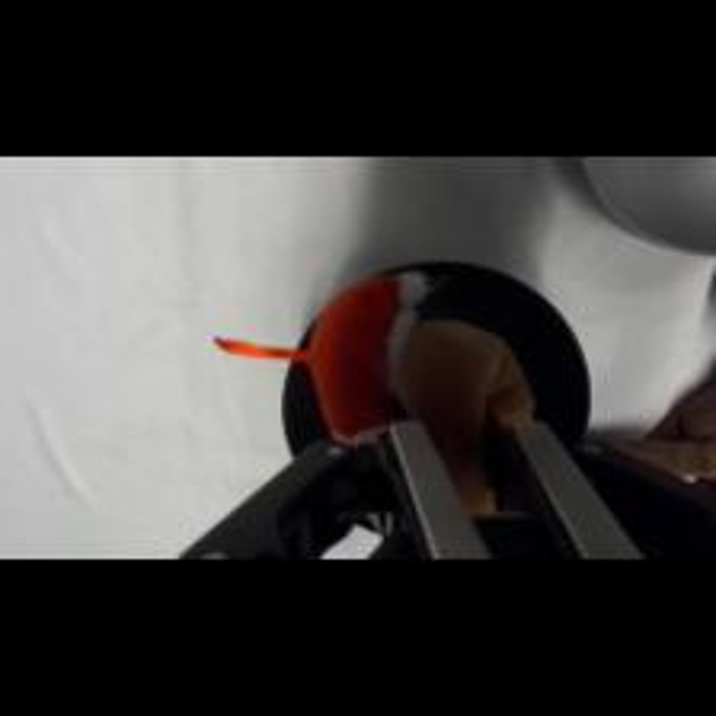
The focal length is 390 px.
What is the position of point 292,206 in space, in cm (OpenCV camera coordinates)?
(-4.4, -10.2, 25.2)

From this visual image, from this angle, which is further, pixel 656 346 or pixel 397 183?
pixel 656 346

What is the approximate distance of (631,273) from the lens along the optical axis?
25.7 centimetres

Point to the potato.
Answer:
(458,378)

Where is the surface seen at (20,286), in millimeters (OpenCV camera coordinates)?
(-239, -54, 273)

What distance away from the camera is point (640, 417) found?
0.937 ft

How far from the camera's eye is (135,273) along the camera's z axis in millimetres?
268

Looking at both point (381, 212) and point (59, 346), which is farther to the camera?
point (59, 346)

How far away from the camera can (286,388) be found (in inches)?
8.96

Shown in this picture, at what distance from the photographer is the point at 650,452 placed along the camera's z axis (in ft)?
0.866

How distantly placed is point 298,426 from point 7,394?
241mm

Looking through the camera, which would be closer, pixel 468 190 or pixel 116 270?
pixel 468 190

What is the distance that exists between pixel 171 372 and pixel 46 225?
0.126 metres

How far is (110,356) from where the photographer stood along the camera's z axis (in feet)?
0.938

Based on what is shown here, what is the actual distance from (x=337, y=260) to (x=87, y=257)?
17.2cm

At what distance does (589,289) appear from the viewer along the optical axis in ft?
0.855

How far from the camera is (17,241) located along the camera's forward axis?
0.264 m

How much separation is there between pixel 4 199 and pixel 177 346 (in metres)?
0.143
